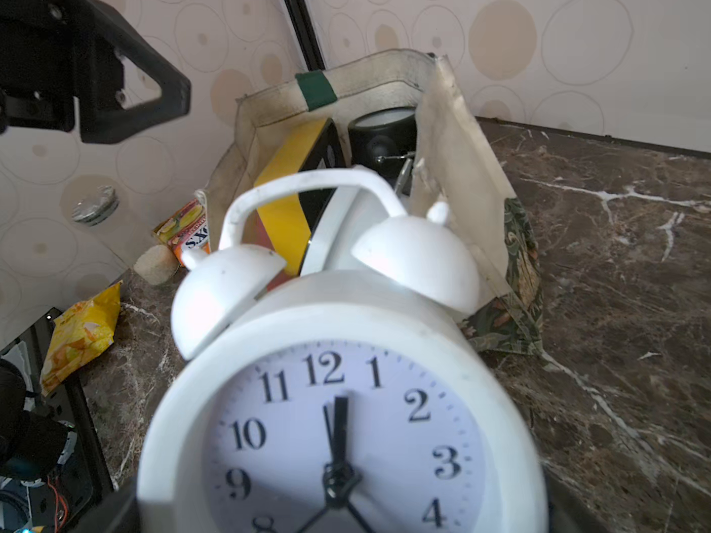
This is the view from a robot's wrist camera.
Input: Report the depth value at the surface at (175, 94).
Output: The camera is 6.2 in from the surface at (175, 94).
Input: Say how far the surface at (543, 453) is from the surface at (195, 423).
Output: Estimated: 12.3 in.
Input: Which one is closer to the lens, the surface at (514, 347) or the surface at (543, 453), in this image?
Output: Going with the surface at (543, 453).
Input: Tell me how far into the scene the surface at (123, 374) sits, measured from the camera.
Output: Depth: 18.3 in.
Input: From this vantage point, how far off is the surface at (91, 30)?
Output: 6.5 in from the camera.
